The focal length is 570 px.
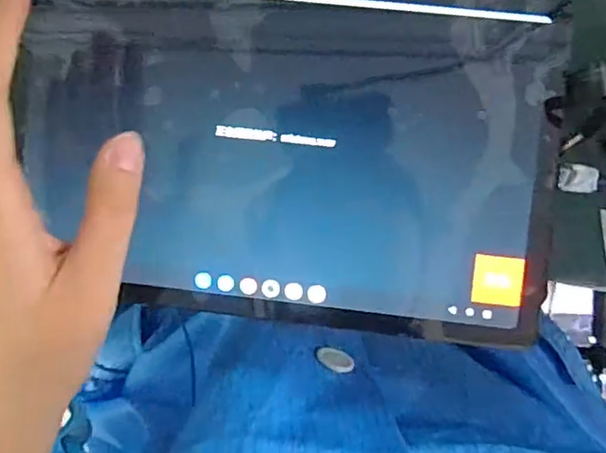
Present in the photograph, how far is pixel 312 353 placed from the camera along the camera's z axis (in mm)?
313

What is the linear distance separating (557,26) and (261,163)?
0.466 ft

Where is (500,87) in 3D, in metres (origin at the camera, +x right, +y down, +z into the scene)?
(0.085, -0.061, 0.245)

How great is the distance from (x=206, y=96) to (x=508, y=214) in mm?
142

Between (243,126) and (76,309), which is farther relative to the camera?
(243,126)

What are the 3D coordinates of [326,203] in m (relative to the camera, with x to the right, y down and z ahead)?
(0.010, -0.012, 0.256)

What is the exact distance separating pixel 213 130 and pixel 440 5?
4.45 inches

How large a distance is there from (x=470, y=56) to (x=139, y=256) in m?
0.17

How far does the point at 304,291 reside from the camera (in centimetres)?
25.9

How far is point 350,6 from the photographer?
0.24 meters

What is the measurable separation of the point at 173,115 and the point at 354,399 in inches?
6.17

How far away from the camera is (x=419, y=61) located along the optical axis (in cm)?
24.4

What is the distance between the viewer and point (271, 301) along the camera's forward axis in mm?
261

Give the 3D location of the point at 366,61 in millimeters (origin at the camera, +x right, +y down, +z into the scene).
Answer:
(28, -73, 244)

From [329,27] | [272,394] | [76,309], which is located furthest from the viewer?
[272,394]

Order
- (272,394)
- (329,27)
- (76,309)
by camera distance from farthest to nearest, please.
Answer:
(272,394), (329,27), (76,309)

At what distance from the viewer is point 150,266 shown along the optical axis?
0.25 m

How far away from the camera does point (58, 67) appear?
240 millimetres

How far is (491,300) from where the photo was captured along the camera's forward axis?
259mm

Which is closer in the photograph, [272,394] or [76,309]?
[76,309]

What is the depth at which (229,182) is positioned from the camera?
25.3cm

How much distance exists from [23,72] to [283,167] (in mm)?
125
